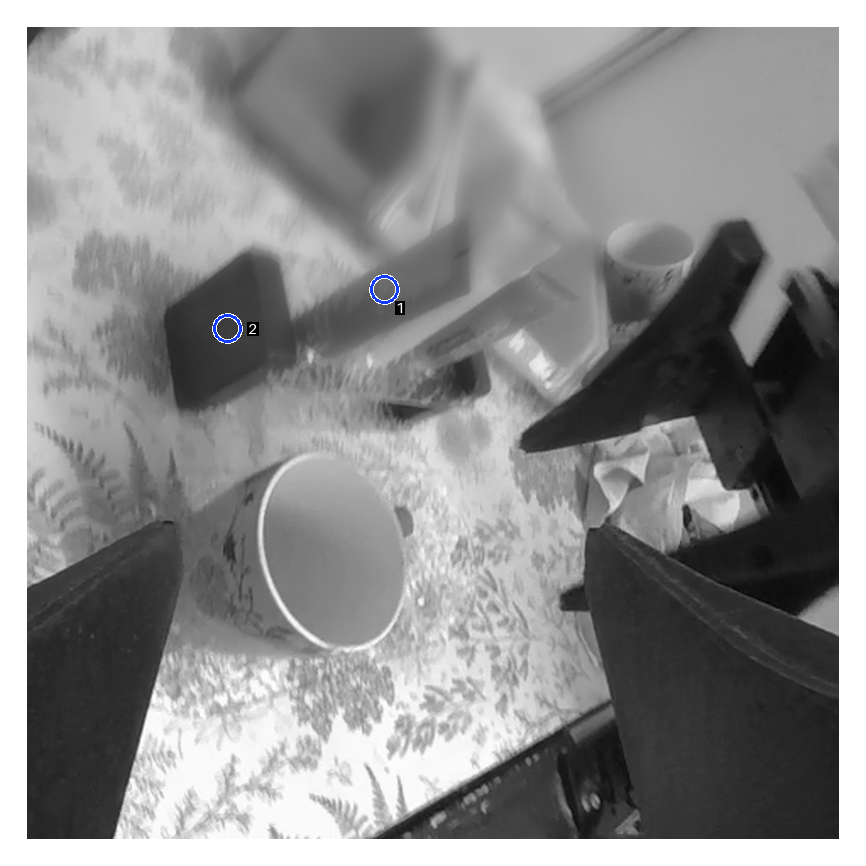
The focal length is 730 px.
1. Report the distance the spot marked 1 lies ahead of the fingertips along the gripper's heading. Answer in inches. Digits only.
7.7
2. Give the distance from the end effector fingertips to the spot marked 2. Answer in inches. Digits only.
9.2
